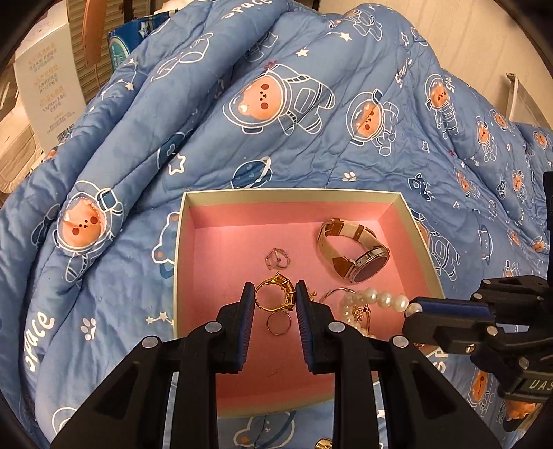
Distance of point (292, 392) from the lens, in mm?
about 119 mm
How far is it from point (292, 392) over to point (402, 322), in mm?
about 119 mm
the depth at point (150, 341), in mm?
about 63 mm
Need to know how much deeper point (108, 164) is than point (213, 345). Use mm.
about 54 mm
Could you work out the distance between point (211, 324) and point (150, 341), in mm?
about 27 mm
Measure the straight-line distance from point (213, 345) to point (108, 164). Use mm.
about 158 mm
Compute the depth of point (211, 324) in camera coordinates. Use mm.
about 78 mm
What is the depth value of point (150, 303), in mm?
about 137 mm
